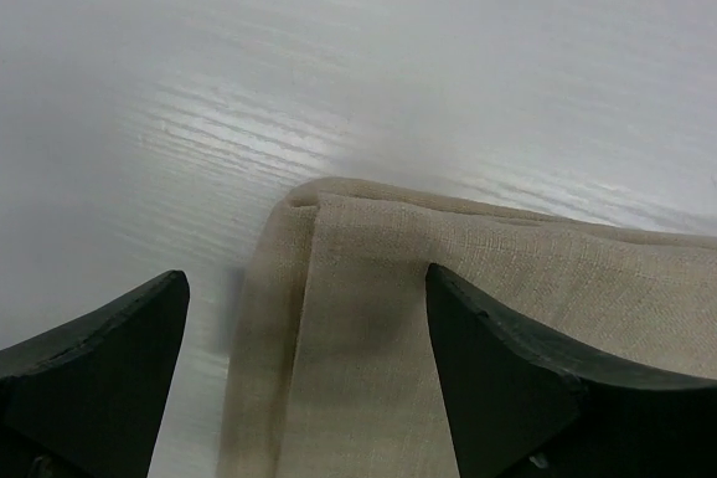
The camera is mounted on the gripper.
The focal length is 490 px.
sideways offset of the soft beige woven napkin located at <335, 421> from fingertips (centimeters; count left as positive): -1.0
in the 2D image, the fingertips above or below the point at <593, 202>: below
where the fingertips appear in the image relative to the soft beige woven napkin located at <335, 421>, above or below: above
